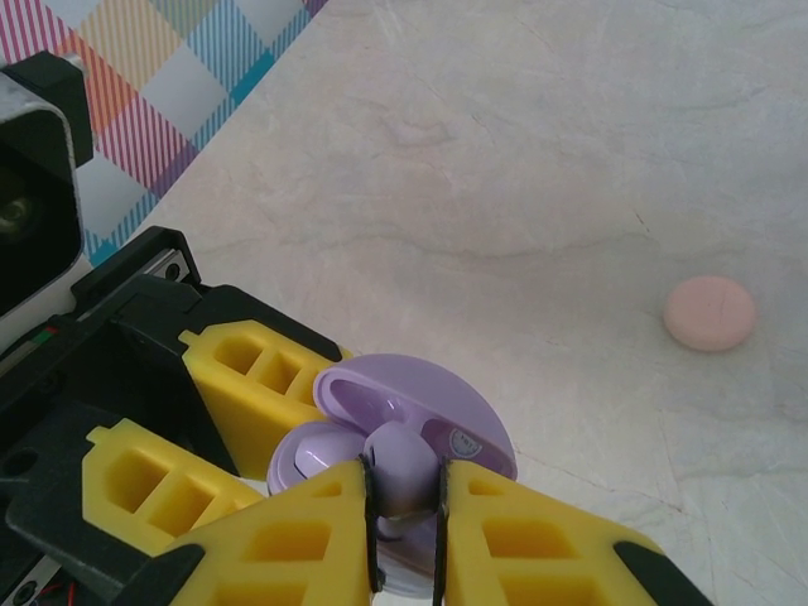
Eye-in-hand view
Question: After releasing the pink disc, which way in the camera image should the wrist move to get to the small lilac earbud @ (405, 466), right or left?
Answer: left

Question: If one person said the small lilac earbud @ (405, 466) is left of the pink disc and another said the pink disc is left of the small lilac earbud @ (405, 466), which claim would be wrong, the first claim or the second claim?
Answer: the second claim

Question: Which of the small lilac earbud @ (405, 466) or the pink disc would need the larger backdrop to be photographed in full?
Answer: the pink disc

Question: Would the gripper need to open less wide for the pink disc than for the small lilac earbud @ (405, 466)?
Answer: no

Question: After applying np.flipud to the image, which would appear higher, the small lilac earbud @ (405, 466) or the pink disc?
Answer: the small lilac earbud

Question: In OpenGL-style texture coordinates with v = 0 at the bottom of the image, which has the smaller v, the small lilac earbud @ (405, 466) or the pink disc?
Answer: the small lilac earbud

